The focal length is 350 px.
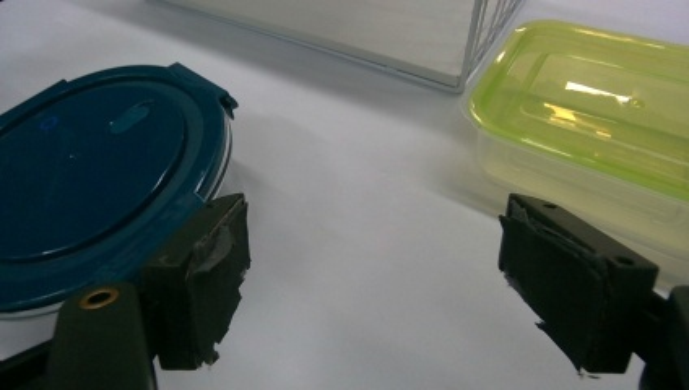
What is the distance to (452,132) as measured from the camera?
0.817ft

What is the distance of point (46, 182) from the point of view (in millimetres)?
165

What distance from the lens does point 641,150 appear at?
0.22 metres

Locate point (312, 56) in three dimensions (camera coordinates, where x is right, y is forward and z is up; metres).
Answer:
(-0.028, 0.317, 0.124)

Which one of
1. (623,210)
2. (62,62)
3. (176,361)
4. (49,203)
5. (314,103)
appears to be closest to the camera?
(176,361)

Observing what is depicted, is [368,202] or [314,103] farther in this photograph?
[314,103]

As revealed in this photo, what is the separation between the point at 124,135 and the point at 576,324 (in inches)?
7.76

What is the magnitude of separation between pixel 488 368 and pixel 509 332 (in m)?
0.02

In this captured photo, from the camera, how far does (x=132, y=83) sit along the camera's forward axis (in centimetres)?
20.4

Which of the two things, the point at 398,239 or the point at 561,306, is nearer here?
the point at 561,306

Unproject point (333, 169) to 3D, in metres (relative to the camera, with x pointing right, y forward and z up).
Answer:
(-0.007, 0.242, 0.017)

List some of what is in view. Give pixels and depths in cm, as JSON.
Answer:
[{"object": "blue lid", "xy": [99, 171], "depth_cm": 16.4}]

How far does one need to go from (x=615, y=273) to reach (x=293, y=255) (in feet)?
0.55

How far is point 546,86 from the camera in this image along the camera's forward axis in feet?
0.81

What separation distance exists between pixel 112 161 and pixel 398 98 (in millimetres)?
196

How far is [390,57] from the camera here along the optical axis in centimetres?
28.3

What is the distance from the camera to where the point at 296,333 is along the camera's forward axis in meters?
0.18

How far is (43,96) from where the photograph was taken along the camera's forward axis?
0.670ft
